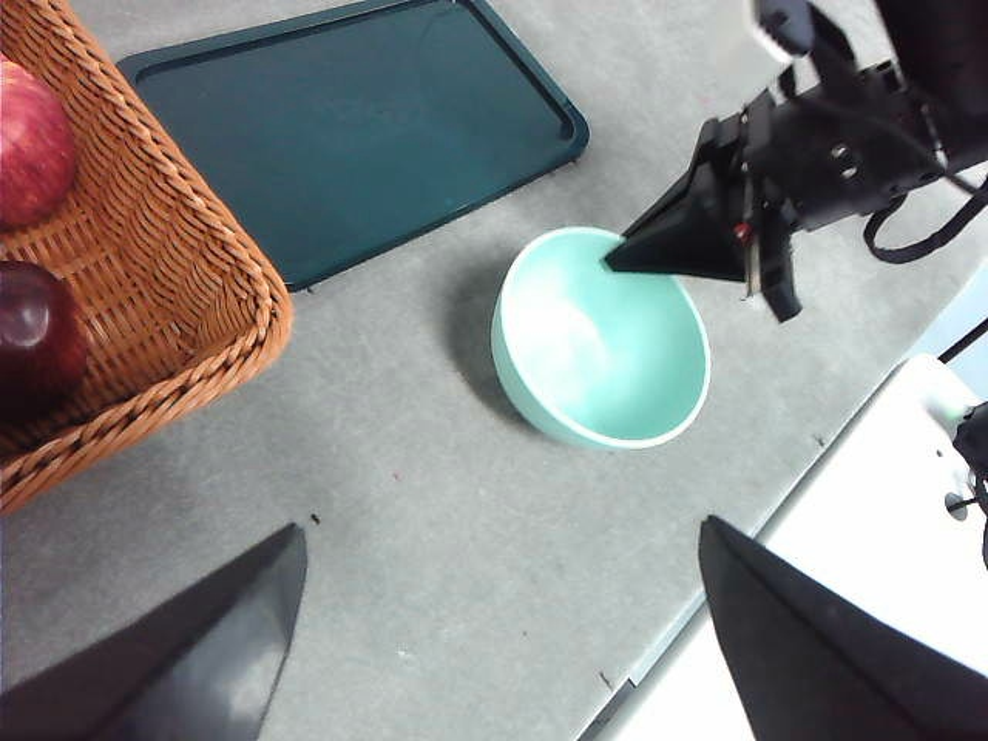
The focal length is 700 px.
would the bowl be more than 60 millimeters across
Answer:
yes
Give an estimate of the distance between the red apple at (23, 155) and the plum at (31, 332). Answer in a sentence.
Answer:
I'd say 78 millimeters.
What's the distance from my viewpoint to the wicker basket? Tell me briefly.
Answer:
About 319 millimeters from the camera.
